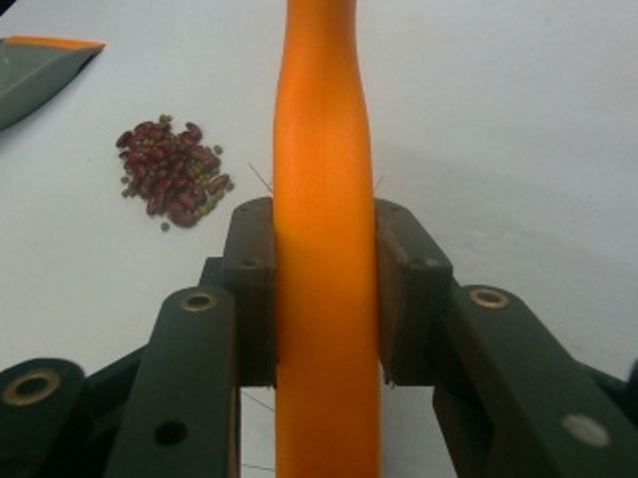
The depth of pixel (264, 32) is 308 millimeters.
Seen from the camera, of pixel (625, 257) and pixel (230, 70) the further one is pixel (230, 70).
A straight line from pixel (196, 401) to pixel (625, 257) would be 169 millimeters long.
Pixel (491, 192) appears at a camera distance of 193 millimeters.
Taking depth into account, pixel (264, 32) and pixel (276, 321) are 281 millimeters apart.
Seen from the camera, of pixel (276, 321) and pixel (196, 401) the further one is pixel (276, 321).
